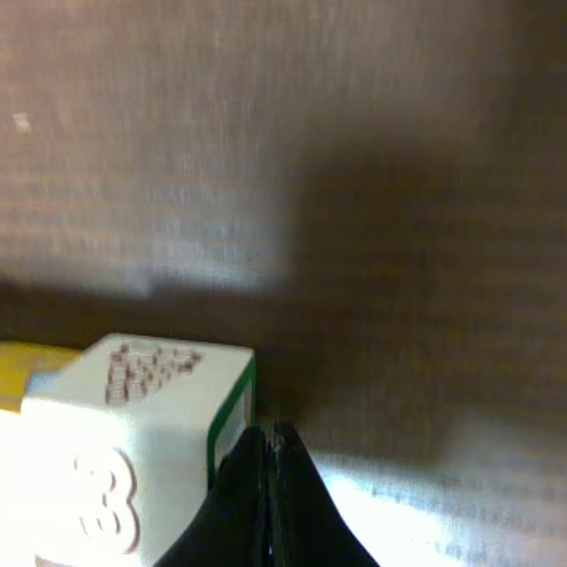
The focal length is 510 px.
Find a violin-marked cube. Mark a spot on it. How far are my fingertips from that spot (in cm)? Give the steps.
Where the fingertips would meet: at (252, 469), depth: about 9.5 cm
Violin-marked cube: at (137, 419), depth: about 7.7 cm
Forward = object depth - fingertip depth = 7.7 - 9.5 = -1.8 cm
Right of the fingertips: about -1.7 cm
Down from the fingertips: about -1.4 cm
Total distance = sqrt(forward^2 + right^2 + down^2) = sqrt((-1.8)^2 + (-1.7)^2 + (-1.4)^2) = 2.8 cm
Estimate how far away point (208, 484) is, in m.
0.078
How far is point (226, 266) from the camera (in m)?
0.099
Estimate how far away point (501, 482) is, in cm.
9.3
